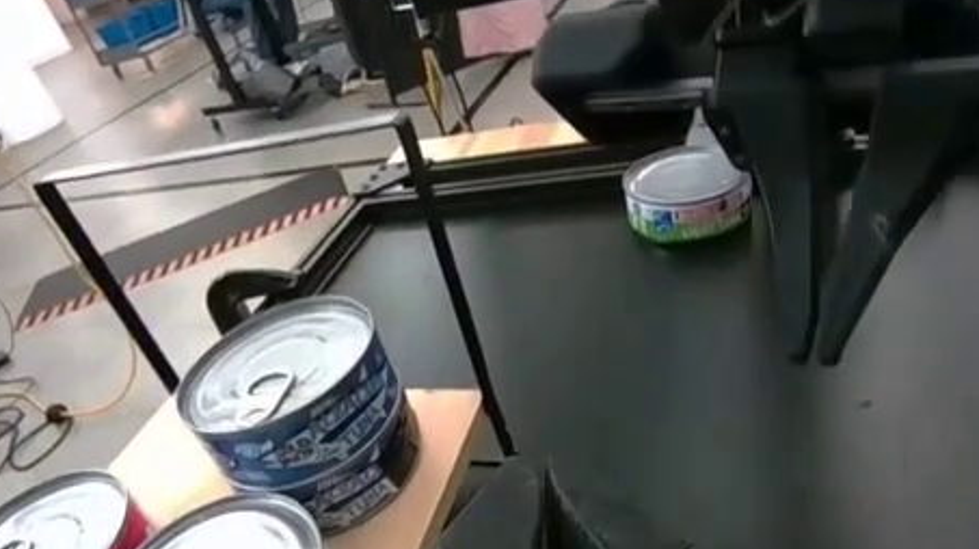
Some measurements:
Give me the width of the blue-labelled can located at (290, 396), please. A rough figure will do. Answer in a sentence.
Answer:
The estimated width of the blue-labelled can located at (290, 396) is 8 centimeters.
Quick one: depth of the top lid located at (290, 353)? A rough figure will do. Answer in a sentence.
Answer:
The camera is separated from the top lid located at (290, 353) by 29 centimeters.
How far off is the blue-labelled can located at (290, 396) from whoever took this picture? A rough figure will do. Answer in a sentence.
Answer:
The blue-labelled can located at (290, 396) lies at roughly 26 centimeters from the camera.
